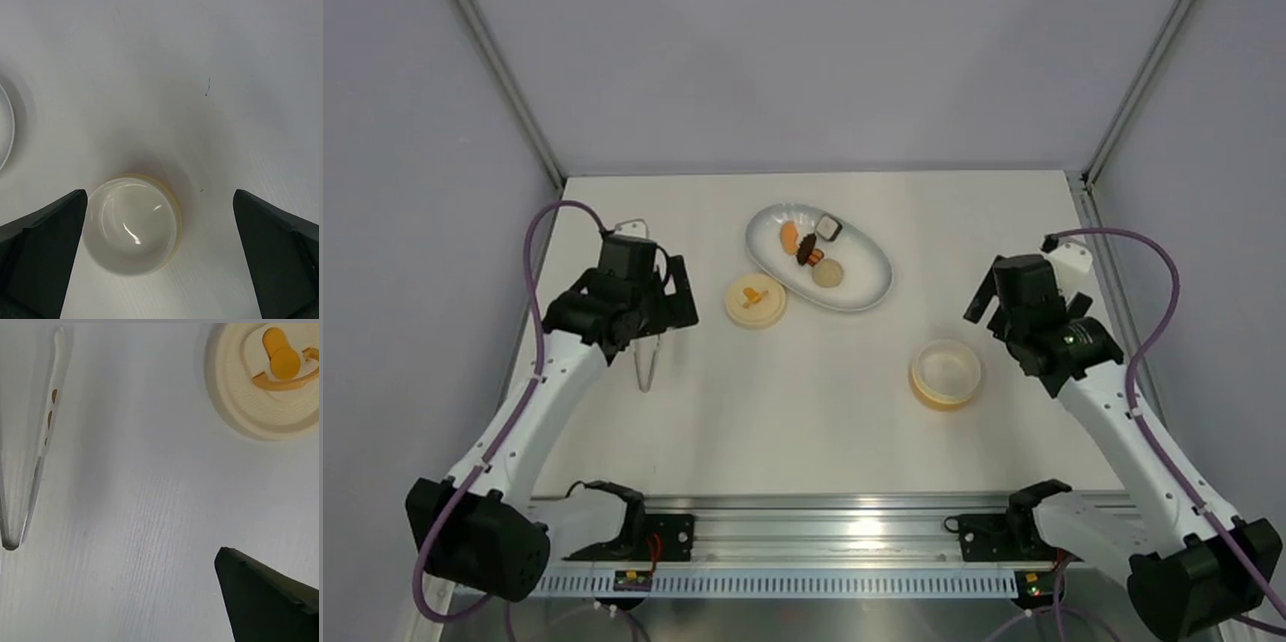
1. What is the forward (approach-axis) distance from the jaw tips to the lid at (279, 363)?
approx. 196 mm
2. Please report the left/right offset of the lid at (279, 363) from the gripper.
130 mm right
